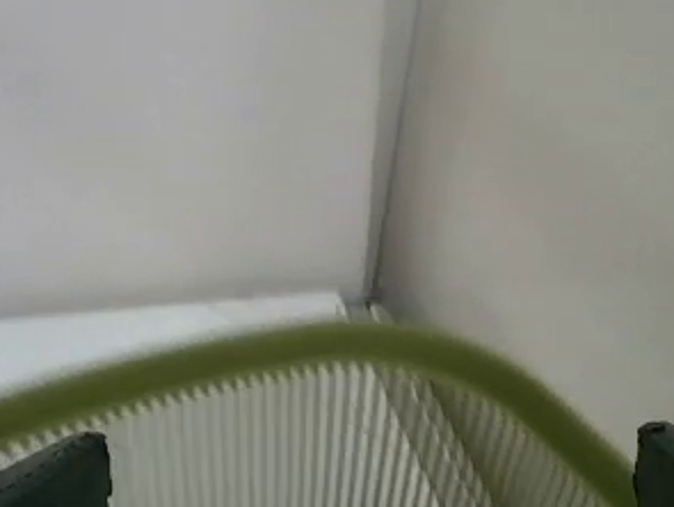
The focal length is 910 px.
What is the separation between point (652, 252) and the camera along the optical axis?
48.8cm

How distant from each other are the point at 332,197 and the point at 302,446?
0.531 meters

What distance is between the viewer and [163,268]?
0.861 meters

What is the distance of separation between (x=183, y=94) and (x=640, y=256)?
438 millimetres

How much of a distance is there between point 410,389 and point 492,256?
1.169 ft

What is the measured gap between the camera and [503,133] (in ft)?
2.187

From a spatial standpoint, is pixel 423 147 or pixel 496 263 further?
pixel 423 147

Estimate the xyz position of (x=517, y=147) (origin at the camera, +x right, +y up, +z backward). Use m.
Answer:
(0.129, 0.075, -0.646)

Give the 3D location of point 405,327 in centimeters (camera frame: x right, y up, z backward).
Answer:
(2.7, -2.9, -35.2)

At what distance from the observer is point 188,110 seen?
2.619 feet

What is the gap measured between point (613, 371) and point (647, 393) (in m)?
0.037

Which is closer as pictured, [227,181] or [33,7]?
[33,7]

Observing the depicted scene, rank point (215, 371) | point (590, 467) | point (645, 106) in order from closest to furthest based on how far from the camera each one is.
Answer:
point (590, 467), point (215, 371), point (645, 106)

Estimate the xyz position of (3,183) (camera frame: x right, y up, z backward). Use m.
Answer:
(-0.277, 0.057, -0.782)

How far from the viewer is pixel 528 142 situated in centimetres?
63.1

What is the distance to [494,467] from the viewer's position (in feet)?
1.130

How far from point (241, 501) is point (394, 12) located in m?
0.553

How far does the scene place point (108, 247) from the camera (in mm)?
835

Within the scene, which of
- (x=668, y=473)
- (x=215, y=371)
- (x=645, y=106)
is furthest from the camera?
(x=645, y=106)

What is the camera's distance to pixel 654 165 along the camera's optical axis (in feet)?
1.592

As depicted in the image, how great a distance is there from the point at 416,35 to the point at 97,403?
1.933 ft

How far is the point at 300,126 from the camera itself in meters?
0.837

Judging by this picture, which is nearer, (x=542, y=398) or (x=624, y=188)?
(x=542, y=398)
